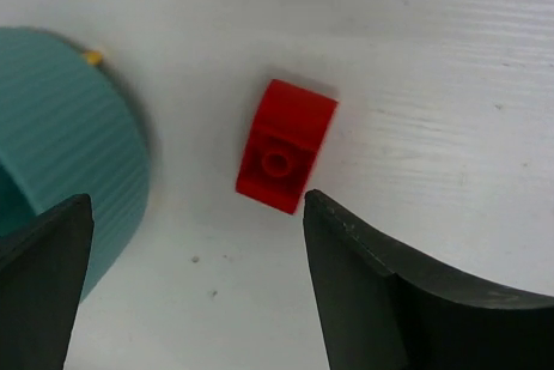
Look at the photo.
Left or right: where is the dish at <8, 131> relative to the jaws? Going by the photo, left.
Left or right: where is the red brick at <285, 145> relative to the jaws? Going by the photo, right.
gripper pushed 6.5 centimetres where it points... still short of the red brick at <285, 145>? no
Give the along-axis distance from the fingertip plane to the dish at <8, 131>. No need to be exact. 3 centimetres along the approach axis.
